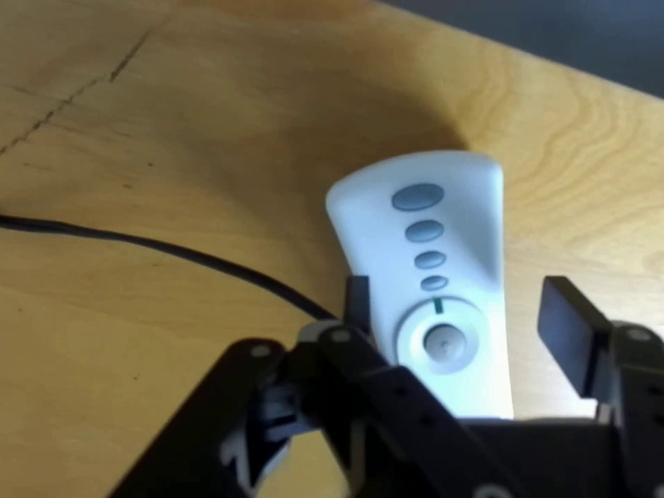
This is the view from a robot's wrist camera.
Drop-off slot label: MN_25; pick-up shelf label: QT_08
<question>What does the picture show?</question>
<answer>A robot gripper is positioned over a white handheld device with grey oval marks and a round dial, lying on a wooden surface near a black cable.</answer>
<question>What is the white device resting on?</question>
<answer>A wooden surface</answer>
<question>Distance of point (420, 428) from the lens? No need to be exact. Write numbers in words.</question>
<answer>eight centimetres</answer>
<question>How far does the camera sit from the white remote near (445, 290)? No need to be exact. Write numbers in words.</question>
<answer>seventeen centimetres</answer>
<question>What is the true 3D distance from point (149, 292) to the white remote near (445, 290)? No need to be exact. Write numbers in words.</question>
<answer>twelve centimetres</answer>
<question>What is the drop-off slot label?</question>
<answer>MN_25</answer>
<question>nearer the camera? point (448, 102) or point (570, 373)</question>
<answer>point (570, 373)</answer>
